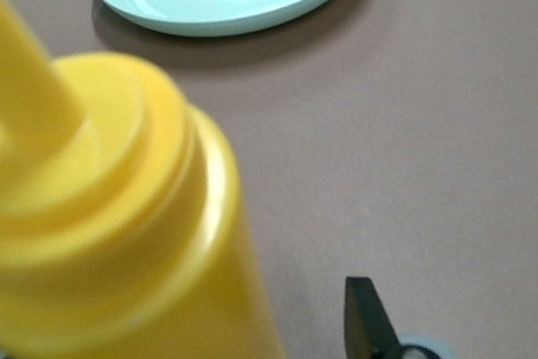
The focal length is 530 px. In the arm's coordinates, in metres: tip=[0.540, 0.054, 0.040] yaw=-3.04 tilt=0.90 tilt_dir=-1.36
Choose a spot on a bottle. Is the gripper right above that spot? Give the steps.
Bottle: at (105, 252)
Spot straight below the gripper: (248, 349)
Offset right in the picture ≈ 0.004 m
Offset up in the picture ≈ -0.040 m (measured in the arm's xy plane; from this camera angle, the point appears above the landing spot)
Picture right, in the arm's axes = (cos(yaw), sin(yaw)) = (cos(-3.04), sin(-3.04)) = (-0.995, -0.101)
Picture up, in the arm's axes = (-sin(yaw), cos(yaw)) = (0.101, -0.995)
Move = offset right × picture right + offset up × picture up = 0.004 × (-0.995, -0.101) + (-0.040) × (0.101, -0.995) = (-0.008, 0.039) m
Target = tip + move = (0.540, 0.054) + (-0.008, 0.039) = (0.532, 0.093) m
Distance to move = √((-0.008)² + 0.039²) = 0.040 m
Lined up (within 0.02 m)? 0.040 ≥ 0.02, so no
